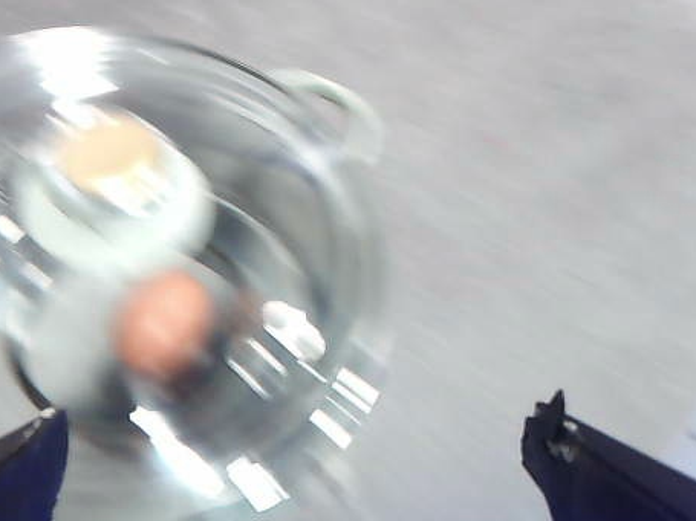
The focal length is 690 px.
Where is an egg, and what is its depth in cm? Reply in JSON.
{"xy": [162, 323], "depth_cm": 30.6}
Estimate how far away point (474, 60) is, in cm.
59.4
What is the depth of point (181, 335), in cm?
31.1
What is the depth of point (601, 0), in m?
0.651
